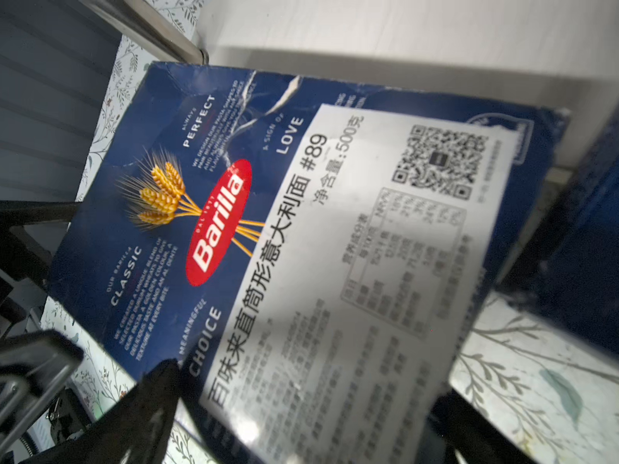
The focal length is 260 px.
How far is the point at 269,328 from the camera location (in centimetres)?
8.7

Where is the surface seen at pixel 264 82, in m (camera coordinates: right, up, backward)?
(-0.021, 0.064, -0.116)

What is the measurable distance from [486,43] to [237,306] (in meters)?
0.152

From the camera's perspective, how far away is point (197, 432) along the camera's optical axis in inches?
3.38

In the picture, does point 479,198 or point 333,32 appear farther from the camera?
point 333,32

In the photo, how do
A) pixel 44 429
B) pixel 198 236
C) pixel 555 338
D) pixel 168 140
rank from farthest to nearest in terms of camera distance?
1. pixel 44 429
2. pixel 555 338
3. pixel 168 140
4. pixel 198 236

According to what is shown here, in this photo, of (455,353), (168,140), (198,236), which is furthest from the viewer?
(168,140)

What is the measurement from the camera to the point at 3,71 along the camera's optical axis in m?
0.352

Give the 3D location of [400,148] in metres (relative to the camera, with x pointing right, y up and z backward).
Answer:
(0.029, 0.026, -0.087)

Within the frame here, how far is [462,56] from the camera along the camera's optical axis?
0.411 feet

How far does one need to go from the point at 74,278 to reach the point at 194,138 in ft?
0.313

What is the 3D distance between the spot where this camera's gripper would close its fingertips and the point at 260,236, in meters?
0.048

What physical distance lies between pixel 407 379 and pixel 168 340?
0.284 feet

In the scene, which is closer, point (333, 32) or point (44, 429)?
point (333, 32)

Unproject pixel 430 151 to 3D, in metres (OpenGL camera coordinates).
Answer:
(0.037, 0.024, -0.083)

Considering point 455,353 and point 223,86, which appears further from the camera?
point 223,86

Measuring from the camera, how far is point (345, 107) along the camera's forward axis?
98 millimetres

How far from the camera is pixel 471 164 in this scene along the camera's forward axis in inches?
3.10

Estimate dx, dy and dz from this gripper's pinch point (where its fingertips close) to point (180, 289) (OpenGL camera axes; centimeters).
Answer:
(-4.6, 2.6, -0.9)

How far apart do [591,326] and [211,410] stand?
0.367 ft

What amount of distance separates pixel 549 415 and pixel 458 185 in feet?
0.503

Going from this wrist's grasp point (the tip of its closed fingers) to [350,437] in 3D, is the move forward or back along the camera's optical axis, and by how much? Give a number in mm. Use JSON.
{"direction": "back", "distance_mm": 21}

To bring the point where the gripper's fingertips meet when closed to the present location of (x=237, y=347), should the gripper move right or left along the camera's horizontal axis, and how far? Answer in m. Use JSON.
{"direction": "left", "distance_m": 0.018}

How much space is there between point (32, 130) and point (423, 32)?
582 millimetres

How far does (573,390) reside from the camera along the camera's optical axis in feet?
0.487

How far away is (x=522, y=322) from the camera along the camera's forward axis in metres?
0.159

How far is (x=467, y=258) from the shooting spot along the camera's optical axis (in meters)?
0.074
